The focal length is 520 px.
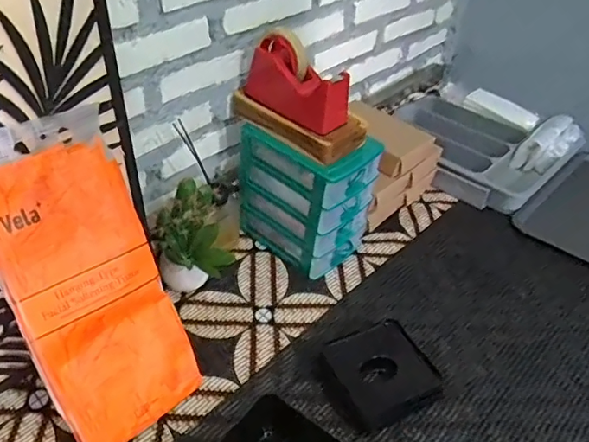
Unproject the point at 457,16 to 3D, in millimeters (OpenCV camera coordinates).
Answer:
(373, -474, 1226)

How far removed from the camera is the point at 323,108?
2.333 feet

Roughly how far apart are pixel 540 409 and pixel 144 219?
1.898 feet

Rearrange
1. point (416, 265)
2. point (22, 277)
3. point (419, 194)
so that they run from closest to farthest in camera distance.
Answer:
point (22, 277) < point (416, 265) < point (419, 194)

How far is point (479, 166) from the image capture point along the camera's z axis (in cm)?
109.7

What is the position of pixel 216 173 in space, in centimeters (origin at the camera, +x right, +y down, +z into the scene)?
(-13.6, -8.3, 88.5)

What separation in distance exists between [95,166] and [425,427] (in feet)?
1.685

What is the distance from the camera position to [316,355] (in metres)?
0.725

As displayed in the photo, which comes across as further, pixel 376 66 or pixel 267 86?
pixel 376 66

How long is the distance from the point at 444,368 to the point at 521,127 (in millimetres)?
597

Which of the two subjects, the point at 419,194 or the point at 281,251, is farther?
the point at 419,194

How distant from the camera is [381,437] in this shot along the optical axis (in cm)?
66.2

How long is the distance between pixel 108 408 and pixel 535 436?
519 mm

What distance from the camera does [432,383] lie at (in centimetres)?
70.2

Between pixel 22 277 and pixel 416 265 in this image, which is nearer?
pixel 22 277

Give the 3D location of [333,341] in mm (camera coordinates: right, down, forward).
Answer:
(52, 166, 735)

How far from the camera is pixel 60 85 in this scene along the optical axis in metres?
0.545

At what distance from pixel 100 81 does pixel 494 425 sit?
25.28 inches

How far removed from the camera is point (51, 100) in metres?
0.544

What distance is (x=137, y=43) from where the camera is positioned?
0.628m

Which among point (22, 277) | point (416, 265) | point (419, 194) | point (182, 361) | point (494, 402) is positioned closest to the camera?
point (22, 277)

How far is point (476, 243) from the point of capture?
93.6 centimetres

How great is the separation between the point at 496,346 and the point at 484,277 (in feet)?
0.455
